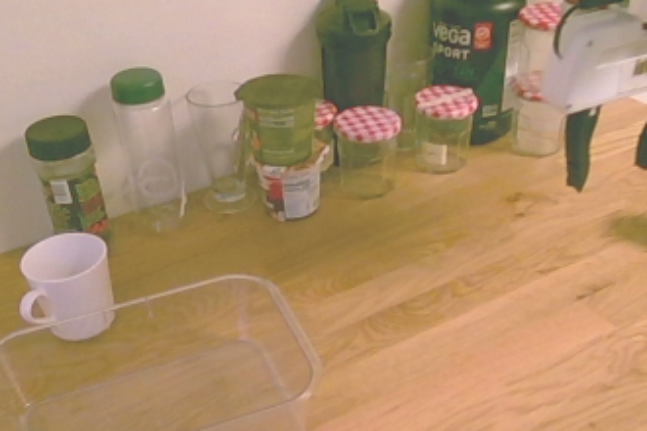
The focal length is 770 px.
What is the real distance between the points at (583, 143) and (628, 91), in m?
0.059
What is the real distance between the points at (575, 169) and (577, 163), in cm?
0.9
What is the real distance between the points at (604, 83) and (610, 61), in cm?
1.9
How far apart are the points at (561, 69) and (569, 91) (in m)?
0.020
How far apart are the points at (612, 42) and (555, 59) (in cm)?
4.8
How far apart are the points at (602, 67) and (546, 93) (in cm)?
5.0
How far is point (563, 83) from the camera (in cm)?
65.4
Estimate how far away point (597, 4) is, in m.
0.636
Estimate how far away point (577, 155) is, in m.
0.733
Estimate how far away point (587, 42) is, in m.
0.636
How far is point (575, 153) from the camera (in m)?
0.734
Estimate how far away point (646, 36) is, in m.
0.665
